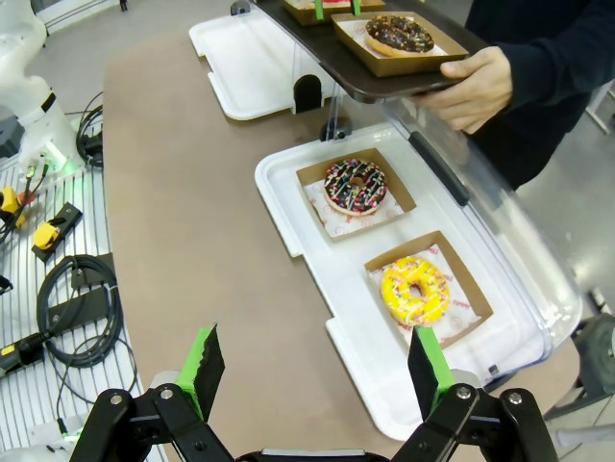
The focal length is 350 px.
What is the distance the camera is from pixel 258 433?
1.223 ft

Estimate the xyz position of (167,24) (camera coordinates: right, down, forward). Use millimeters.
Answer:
(-1197, -1819, 2411)

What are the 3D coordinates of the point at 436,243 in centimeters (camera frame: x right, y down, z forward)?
(18.5, 0.8, 47.8)

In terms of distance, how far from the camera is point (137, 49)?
0.784 m

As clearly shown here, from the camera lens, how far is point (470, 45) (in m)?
0.401

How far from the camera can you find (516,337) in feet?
1.376

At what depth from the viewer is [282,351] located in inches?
16.72

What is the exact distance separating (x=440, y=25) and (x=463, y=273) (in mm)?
372

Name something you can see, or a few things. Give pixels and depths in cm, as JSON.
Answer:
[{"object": "slotted metal plate", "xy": [29, 385], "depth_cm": 49.1}]

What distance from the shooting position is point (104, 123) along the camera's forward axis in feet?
2.086

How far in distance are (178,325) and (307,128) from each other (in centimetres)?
40.3

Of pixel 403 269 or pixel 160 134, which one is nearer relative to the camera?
pixel 403 269

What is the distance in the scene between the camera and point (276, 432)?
14.74 inches

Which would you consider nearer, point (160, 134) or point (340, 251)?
point (340, 251)

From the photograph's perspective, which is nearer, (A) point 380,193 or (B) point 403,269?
(B) point 403,269

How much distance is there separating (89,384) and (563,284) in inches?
28.91

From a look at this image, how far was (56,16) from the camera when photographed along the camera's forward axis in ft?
8.312

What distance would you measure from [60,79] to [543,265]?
3.167m
